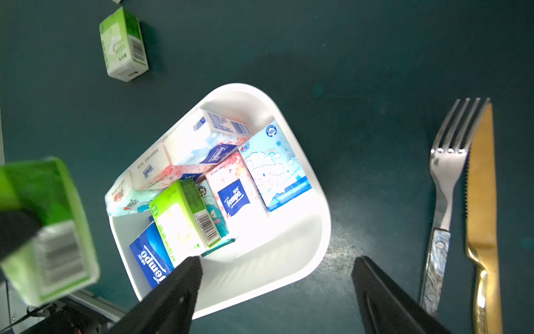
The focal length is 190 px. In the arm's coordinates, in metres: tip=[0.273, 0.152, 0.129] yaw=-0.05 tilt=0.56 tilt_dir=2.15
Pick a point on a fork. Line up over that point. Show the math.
Fork: at (445, 179)
Where the gripper would land: (312, 211)
Offset right in the picture ≈ 0.117 m
Offset up in the picture ≈ 0.038 m
Picture right, in the arm's axes = (cos(yaw), sin(yaw)) = (cos(-0.05), sin(-0.05)) = (0.999, -0.050)
Picture up, in the arm's axes = (-sin(yaw), cos(yaw)) = (0.050, 0.999)
Move = offset right × picture right + offset up × picture up = 0.117 × (0.999, -0.050) + 0.038 × (0.050, 0.999) = (0.119, 0.032) m
Target = tip + move = (0.273, 0.152) + (0.119, 0.032) = (0.392, 0.184) m
Distance to move = √(0.119² + 0.032²) = 0.123 m
Lined up before moving (within 0.02 m)? 0.123 ≥ 0.02, so no
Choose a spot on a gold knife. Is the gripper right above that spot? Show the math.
Gold knife: at (481, 179)
Where the gripper would land: (312, 211)
Offset right in the picture ≈ 0.143 m
Offset up in the picture ≈ 0.039 m
Picture right, in the arm's axes = (cos(yaw), sin(yaw)) = (cos(-0.05), sin(-0.05)) = (0.999, -0.050)
Picture up, in the arm's axes = (-sin(yaw), cos(yaw)) = (0.050, 0.999)
Move = offset right × picture right + offset up × picture up = 0.143 × (0.999, -0.050) + 0.039 × (0.050, 0.999) = (0.145, 0.032) m
Target = tip + move = (0.273, 0.152) + (0.145, 0.032) = (0.418, 0.184) m
Distance to move = √(0.145² + 0.032²) = 0.148 m
Lined up (within 0.02 m)? 0.148 ≥ 0.02, so no
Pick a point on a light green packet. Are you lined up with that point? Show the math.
Light green packet: at (46, 224)
Where the gripper would land: (312, 211)
Offset right in the picture ≈ -0.105 m
Offset up in the picture ≈ 0.023 m, after correcting for the viewing angle (in raw pixels, the point is below the landing spot)
Picture right, in the arm's axes = (cos(yaw), sin(yaw)) = (cos(-0.05), sin(-0.05)) = (0.999, -0.050)
Picture up, in the arm's axes = (-sin(yaw), cos(yaw)) = (0.050, 0.999)
Move = offset right × picture right + offset up × picture up = -0.105 × (0.999, -0.050) + 0.023 × (0.050, 0.999) = (-0.104, 0.028) m
Target = tip + move = (0.273, 0.152) + (-0.104, 0.028) = (0.169, 0.180) m
Distance to move = √((-0.104)² + 0.028²) = 0.108 m
Lined up (within 0.02 m)? 0.108 ≥ 0.02, so no
